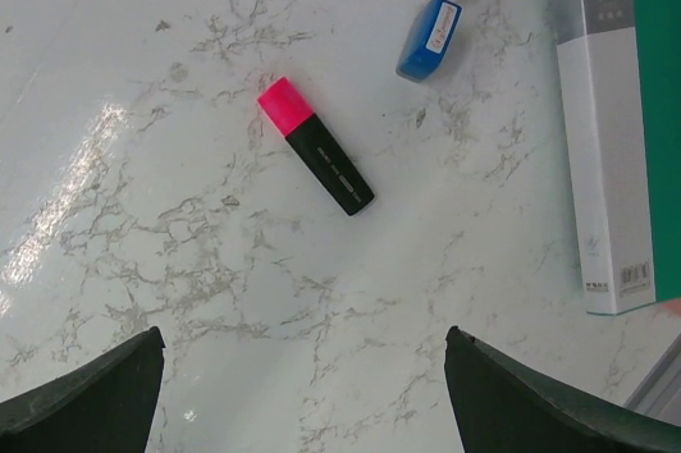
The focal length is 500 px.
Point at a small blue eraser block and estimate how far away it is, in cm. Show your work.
Location: (429, 39)
Edge pixels: (413, 79), (445, 1)
Size in the image = √((445 - 413)² + (79 - 1)²) = 84 px
Real size ≈ 5.2 cm
Distance = focal length × real size / size in the image = 500 × 5.2 / 84 = 31.0 cm
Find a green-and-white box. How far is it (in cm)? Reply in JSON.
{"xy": [636, 26], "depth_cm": 32.2}
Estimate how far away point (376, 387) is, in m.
0.392
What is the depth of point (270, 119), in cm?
35.6
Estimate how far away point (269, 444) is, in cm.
39.3
